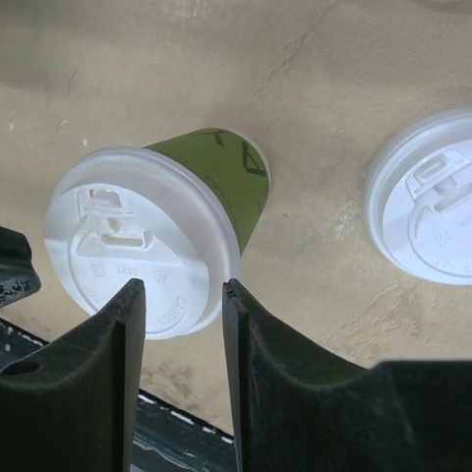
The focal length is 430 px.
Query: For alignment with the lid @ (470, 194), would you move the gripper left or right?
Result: right
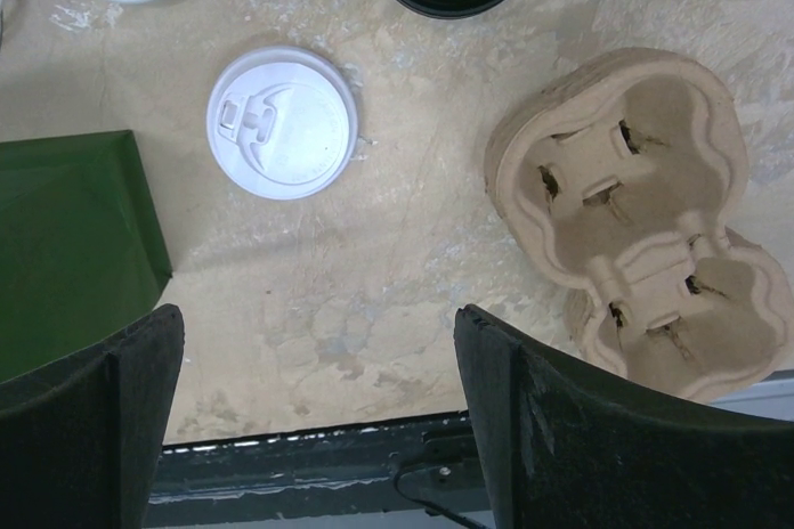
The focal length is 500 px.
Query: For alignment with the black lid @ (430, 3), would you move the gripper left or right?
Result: right
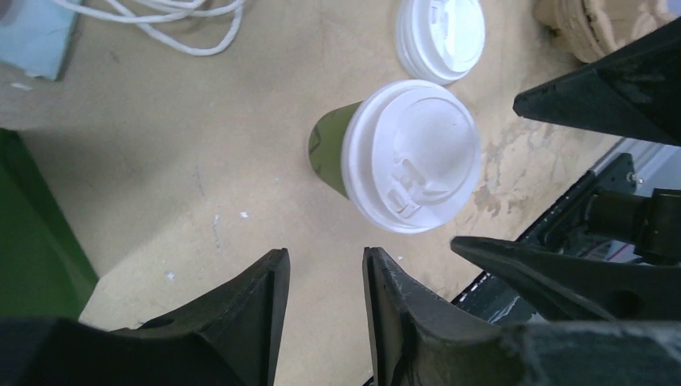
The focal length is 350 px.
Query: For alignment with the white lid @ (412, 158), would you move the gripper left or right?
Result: right
